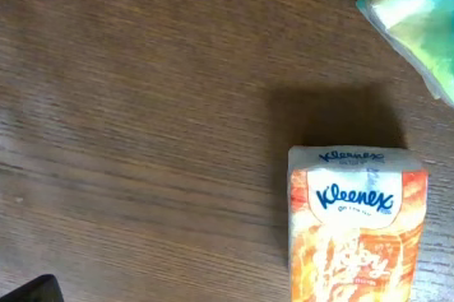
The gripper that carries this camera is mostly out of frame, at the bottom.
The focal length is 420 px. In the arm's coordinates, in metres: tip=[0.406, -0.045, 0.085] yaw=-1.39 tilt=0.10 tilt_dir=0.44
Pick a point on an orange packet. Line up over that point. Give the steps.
Orange packet: pixel (357, 185)
Spot straight below the gripper: (273, 152)
Error right in the picture: about 0.032 m
Error up in the picture: about -0.001 m
Picture right, in the arm's axes = (cos(yaw), sin(yaw)) = (cos(-1.39), sin(-1.39)) = (0.180, -0.984)
Picture up, in the arm's axes = (-sin(yaw), cos(yaw)) = (0.984, 0.180)
Move = error right * picture right + error up * picture up = 0.032 * (0.180, -0.984) + (-0.001) * (0.984, 0.180) = (0.005, -0.032) m
Goal = tip + move = (0.406, -0.045) + (0.005, -0.032) = (0.411, -0.077) m
Distance to move = sqrt(0.005^2 + (-0.032)^2) = 0.032 m
Lined up to begin with (within 0.02 m)? 0.032 >= 0.02, so no
